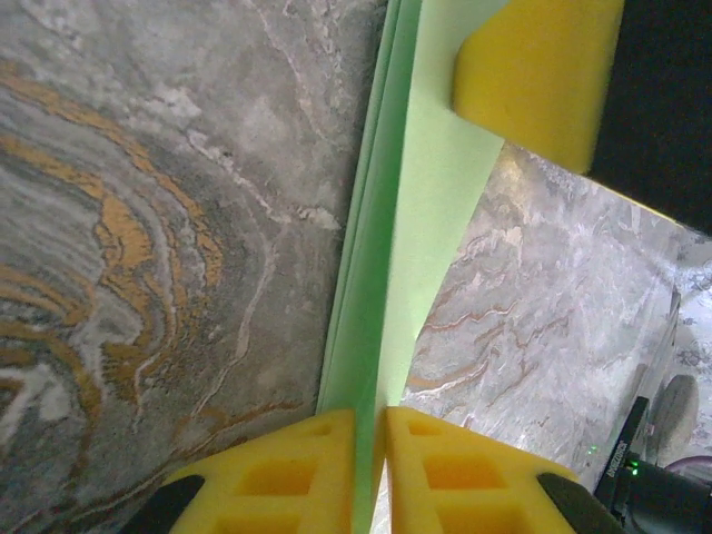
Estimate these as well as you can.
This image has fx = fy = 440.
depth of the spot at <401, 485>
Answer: Around 6.1 cm.
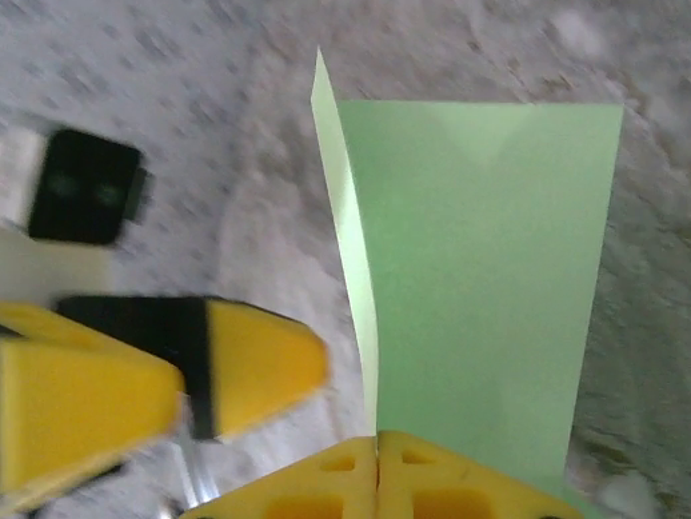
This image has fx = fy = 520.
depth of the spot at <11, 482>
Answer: Around 11.6 cm.
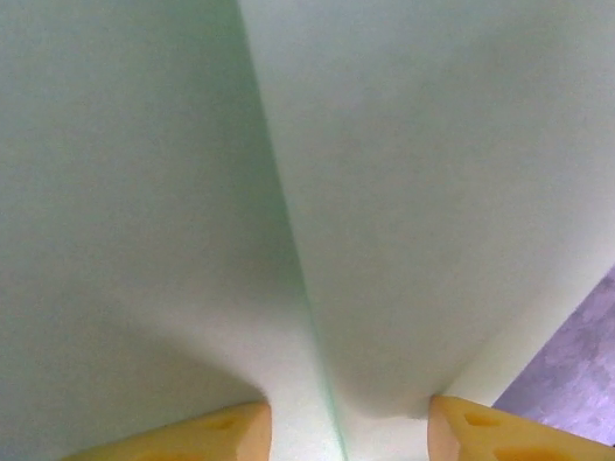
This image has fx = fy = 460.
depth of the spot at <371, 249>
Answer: Around 8.1 cm.
